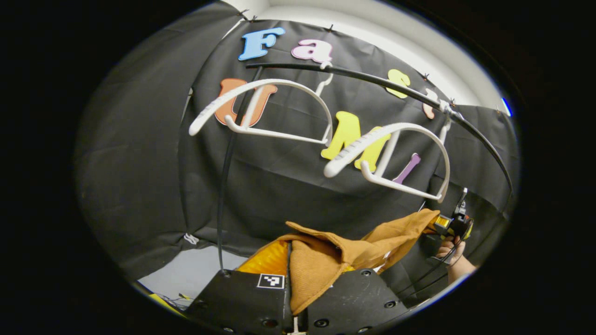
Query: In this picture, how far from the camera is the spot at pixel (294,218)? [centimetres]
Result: It's 77.2 centimeters away.
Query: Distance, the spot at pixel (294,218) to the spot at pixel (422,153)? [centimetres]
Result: They're about 89.3 centimeters apart.
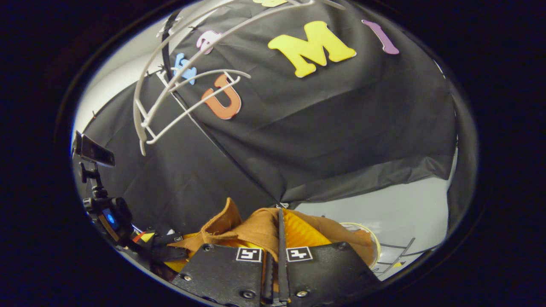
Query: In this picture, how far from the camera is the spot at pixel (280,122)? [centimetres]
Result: It's 77.2 centimeters away.
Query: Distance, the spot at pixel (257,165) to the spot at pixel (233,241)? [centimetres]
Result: They're about 99.8 centimeters apart.
